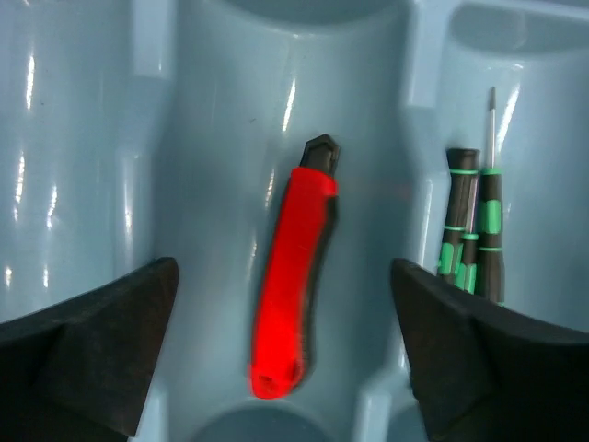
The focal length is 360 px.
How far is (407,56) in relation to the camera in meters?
0.171

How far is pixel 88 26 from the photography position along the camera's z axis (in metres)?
0.179

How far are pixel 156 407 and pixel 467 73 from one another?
10.08 inches

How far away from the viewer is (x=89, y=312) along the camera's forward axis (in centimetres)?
8.9

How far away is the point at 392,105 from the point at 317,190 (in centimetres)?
6.0

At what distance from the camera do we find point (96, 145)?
189mm

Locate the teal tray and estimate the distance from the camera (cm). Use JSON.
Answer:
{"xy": [221, 138], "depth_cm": 19.4}

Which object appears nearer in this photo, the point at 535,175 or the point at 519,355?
the point at 519,355

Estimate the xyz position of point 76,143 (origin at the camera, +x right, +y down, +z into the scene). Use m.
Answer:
(-0.116, -0.044, 0.188)

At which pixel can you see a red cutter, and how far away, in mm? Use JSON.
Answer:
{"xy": [300, 239], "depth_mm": 205}

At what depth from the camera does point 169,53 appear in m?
0.152

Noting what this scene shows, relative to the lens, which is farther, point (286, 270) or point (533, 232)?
point (533, 232)

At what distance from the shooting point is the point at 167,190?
6.20 inches

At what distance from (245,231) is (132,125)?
8.8 centimetres

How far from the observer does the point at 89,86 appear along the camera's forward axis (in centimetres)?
18.4

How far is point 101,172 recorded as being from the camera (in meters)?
0.192

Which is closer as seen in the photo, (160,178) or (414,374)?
(414,374)

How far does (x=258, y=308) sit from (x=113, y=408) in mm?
122

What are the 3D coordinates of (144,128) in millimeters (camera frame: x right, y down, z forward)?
(-61, -39, 143)
